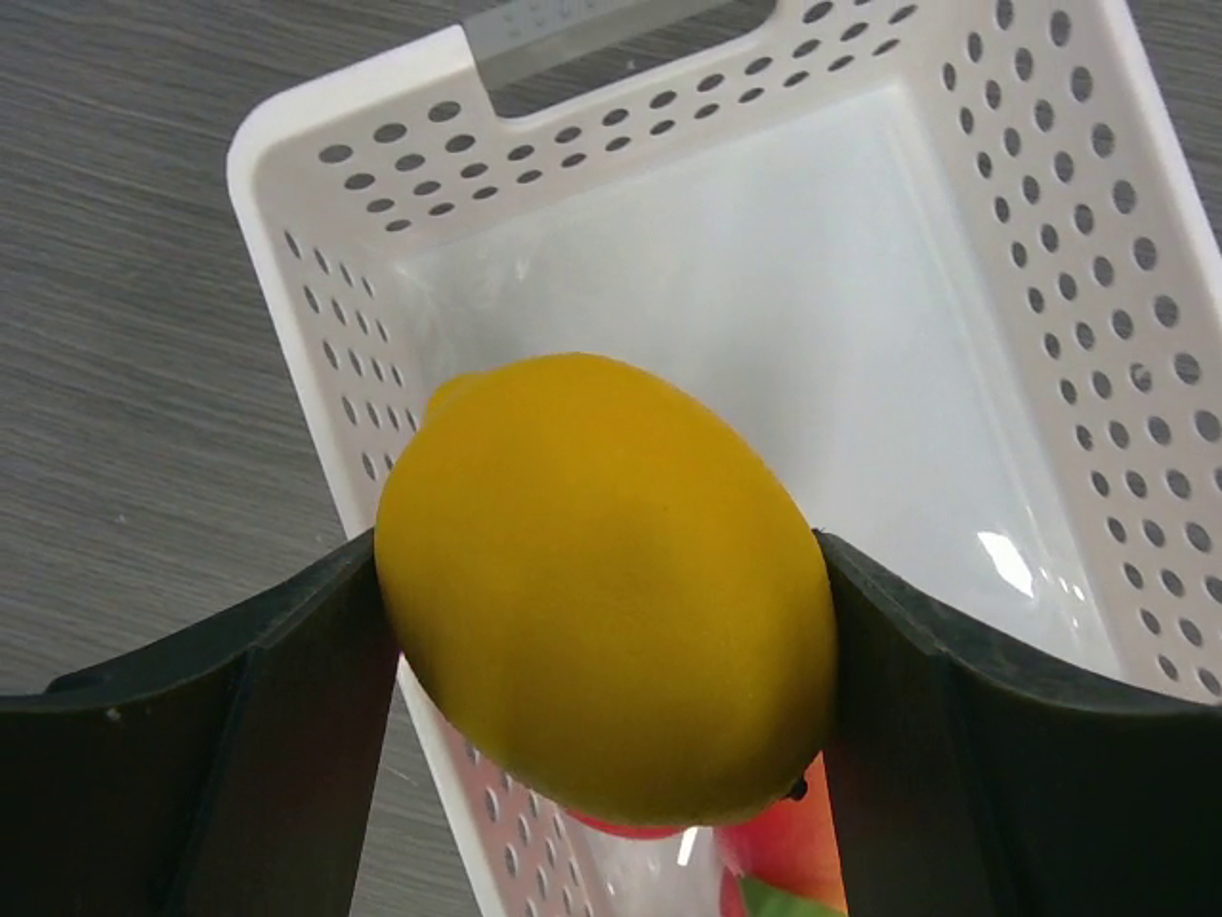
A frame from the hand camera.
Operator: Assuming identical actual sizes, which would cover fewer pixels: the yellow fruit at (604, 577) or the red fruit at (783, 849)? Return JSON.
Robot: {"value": "the red fruit"}
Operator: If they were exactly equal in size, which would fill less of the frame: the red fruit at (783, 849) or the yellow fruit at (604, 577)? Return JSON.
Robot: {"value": "the red fruit"}
